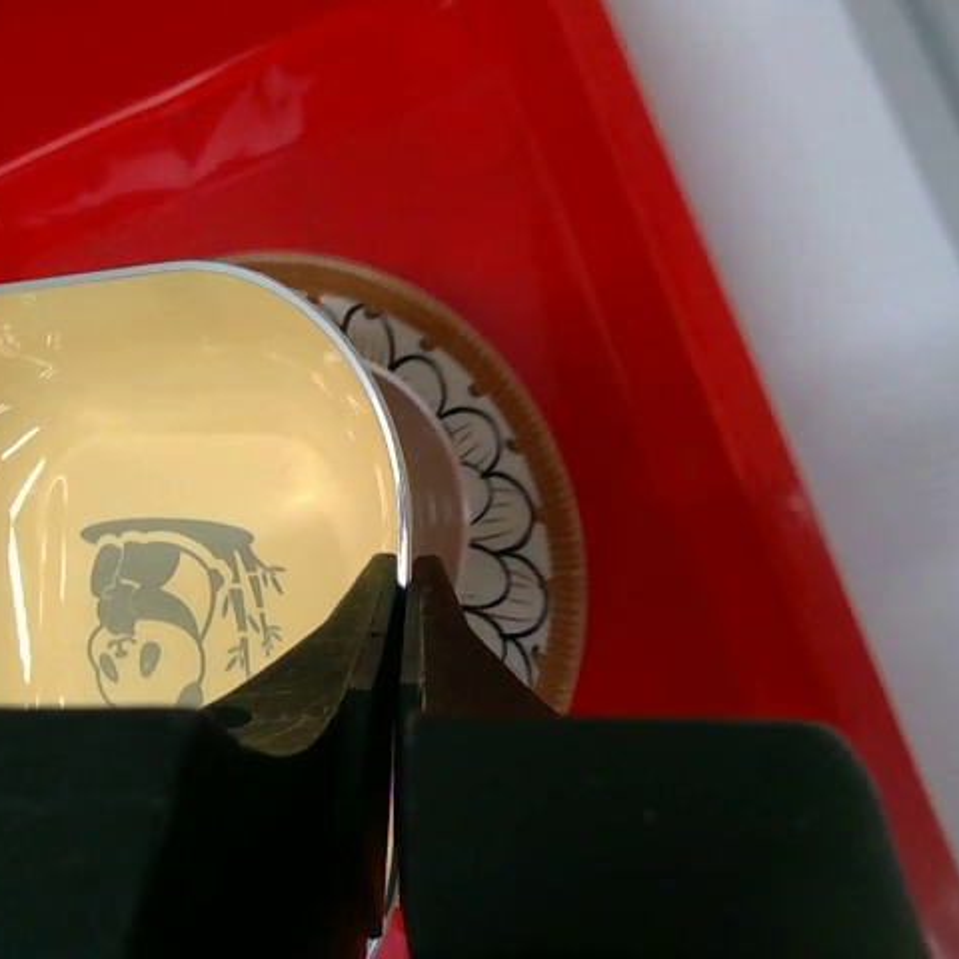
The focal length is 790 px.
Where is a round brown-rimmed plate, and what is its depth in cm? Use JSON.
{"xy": [524, 580], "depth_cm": 23.2}
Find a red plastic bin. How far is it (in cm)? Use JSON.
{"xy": [456, 144], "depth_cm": 27.9}
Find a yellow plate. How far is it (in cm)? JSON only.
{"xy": [110, 484], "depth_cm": 18.5}
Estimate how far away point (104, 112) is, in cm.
30.2
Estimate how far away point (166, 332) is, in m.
0.172
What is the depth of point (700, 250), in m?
0.187
